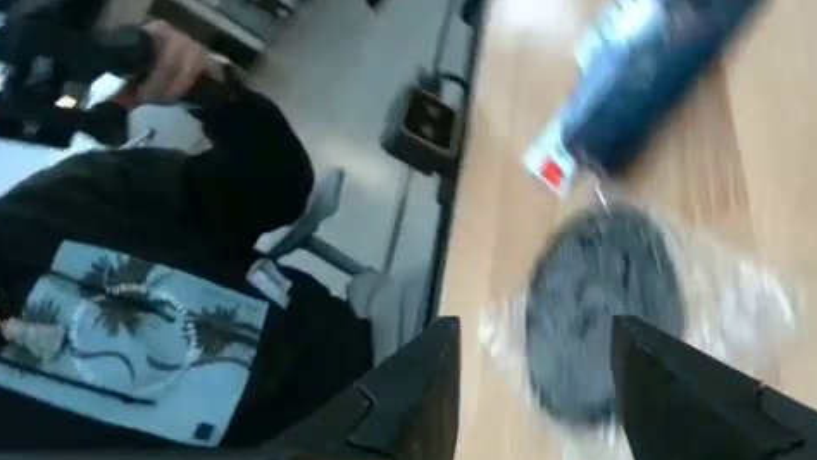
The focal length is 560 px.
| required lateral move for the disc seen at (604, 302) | Right. |
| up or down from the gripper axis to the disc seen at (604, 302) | Down. |
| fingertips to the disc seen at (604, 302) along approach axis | 0.115 m. |
